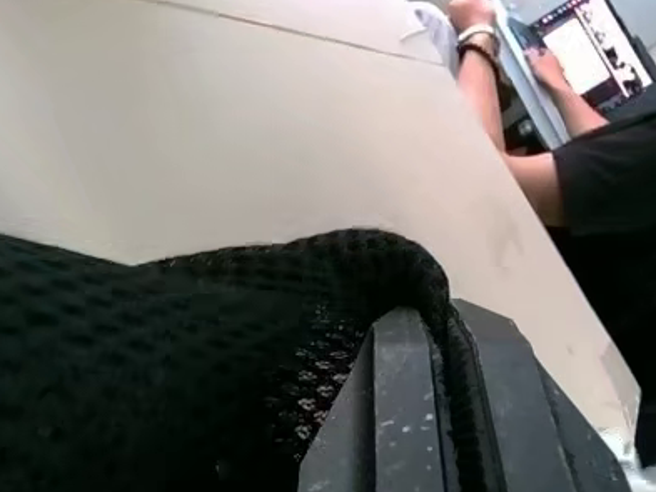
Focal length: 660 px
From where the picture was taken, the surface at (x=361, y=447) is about 0.060m away.
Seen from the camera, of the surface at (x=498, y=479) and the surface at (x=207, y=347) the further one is the surface at (x=207, y=347).
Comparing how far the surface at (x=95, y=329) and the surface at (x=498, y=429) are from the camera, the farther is the surface at (x=95, y=329).
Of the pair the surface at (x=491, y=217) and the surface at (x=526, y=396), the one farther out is the surface at (x=491, y=217).
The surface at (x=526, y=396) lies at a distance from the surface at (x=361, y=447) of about 0.017m.
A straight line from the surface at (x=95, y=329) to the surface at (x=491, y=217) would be 0.498m long.
